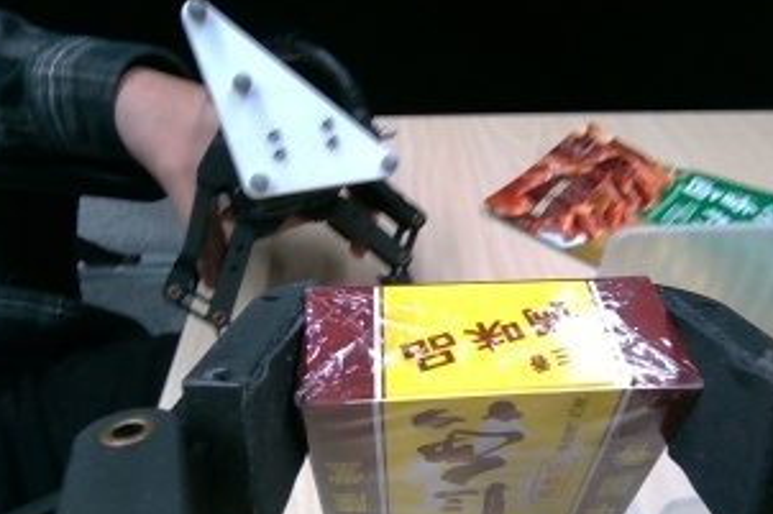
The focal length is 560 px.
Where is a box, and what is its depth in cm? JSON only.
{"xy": [497, 395], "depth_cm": 7.3}
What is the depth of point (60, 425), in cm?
35.6
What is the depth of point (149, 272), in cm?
129.2
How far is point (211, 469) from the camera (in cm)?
6.8
